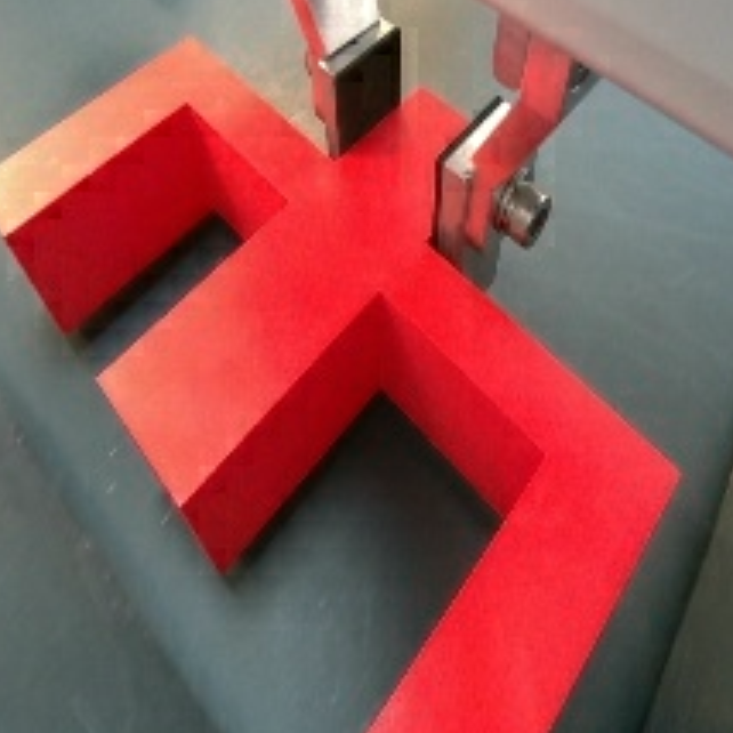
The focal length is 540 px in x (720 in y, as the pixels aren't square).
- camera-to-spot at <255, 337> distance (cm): 13
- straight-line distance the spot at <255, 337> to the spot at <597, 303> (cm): 10
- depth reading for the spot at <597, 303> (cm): 16
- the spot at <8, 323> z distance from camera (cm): 16
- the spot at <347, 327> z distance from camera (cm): 13
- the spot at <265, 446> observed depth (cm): 12
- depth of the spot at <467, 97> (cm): 20
